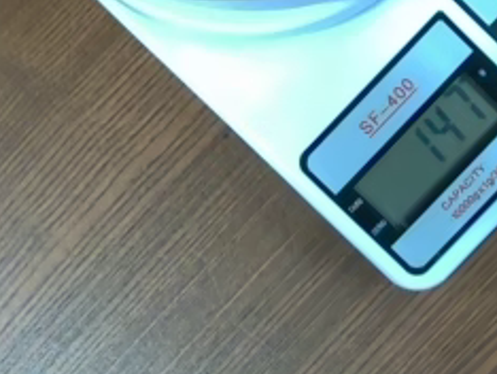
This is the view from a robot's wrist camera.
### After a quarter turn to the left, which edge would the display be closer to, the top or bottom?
top

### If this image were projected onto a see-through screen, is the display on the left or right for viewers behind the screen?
left

